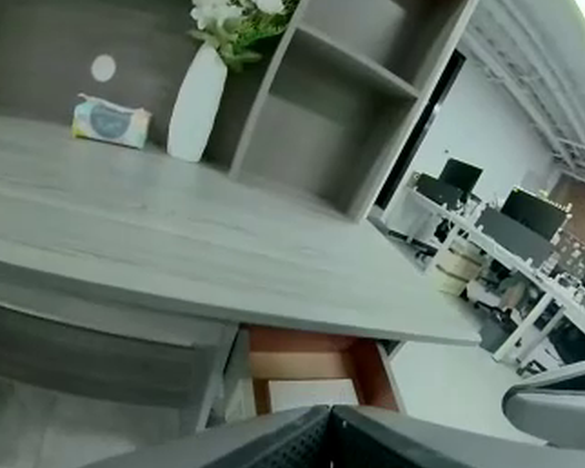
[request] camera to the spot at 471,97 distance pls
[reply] 315.8cm.
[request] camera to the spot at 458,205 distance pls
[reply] 263.3cm.
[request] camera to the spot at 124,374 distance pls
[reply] 49.8cm.
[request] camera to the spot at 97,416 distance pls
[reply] 55.9cm.
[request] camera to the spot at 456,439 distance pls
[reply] 5.2cm.
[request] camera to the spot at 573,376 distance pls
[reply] 11.9cm.
